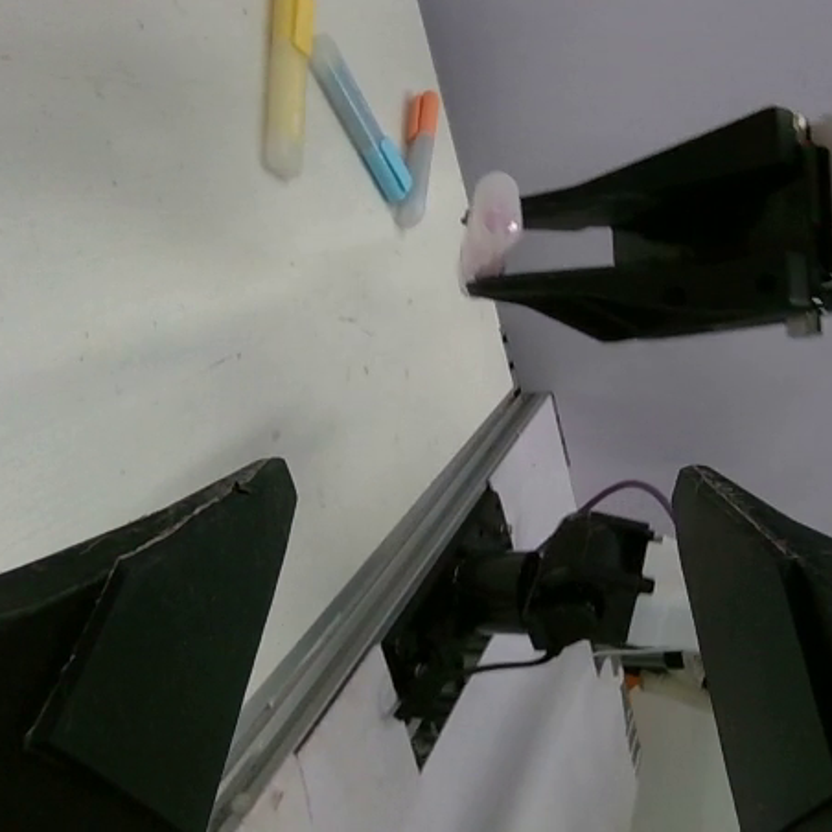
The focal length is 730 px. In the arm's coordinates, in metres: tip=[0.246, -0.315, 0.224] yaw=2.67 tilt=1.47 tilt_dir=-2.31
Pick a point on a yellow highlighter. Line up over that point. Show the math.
Yellow highlighter: at (291, 26)
Spot straight below the gripper: left of the image
Error right in the image ~ 0.095 m
Error up in the image ~ 0.313 m
Image right, in the arm's axes = (cos(yaw), sin(yaw)) = (cos(2.67), sin(2.67)) = (-0.891, 0.454)
Image up, in the arm's axes = (-sin(yaw), cos(yaw)) = (-0.454, -0.891)
Move = error right * image right + error up * image up = 0.095 * (-0.891, 0.454) + 0.313 * (-0.454, -0.891) = (-0.227, -0.236) m
Target = tip + move = (0.246, -0.315) + (-0.227, -0.236) = (0.019, -0.551) m
Distance to move = sqrt((-0.227)**2 + (-0.236)**2) = 0.327 m
Lined up before the move (within 0.02 m)? 0.327 >= 0.02, so no
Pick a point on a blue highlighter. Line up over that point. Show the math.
Blue highlighter: at (381, 155)
Spot straight below the gripper: left of the image
Error right in the image ~ 0.196 m
Error up in the image ~ 0.301 m
Image right, in the arm's axes = (cos(yaw), sin(yaw)) = (cos(2.67), sin(2.67)) = (-0.891, 0.454)
Image up, in the arm's axes = (-sin(yaw), cos(yaw)) = (-0.454, -0.891)
Move = error right * image right + error up * image up = 0.196 * (-0.891, 0.454) + 0.301 * (-0.454, -0.891) = (-0.311, -0.179) m
Target = tip + move = (0.246, -0.315) + (-0.311, -0.179) = (-0.065, -0.494) m
Distance to move = sqrt((-0.311)**2 + (-0.179)**2) = 0.359 m
Lined up before the move (within 0.02 m)? 0.359 >= 0.02, so no
